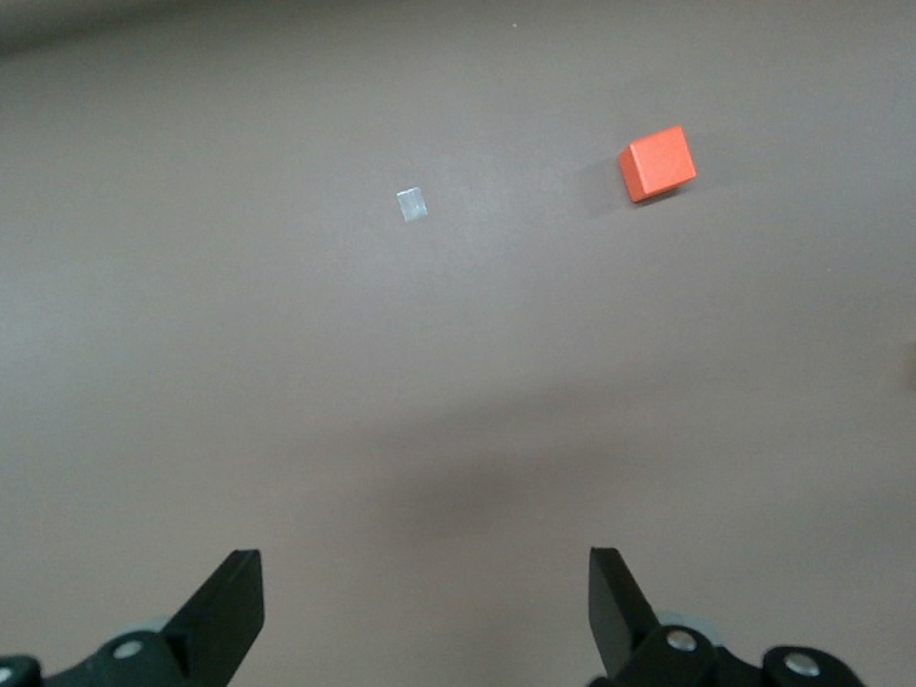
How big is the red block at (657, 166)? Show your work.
Physical span ≈ 5.4 cm
Opposite edges: (647, 136), (666, 191)
Span in pixels = √((666 - 647)² + (191 - 136)²) = 58 px
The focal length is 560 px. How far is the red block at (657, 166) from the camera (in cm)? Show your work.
Distance from the camera = focal length × physical span / span in pixels = 560 × 5.4 / 58 = 52.1 cm
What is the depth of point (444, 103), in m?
0.55
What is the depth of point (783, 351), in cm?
56.6
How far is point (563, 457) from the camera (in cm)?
58.4
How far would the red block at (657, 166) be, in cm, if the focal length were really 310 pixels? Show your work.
Distance from the camera = focal length × physical span / span in pixels = 310 × 5.4 / 58 = 28.9 cm
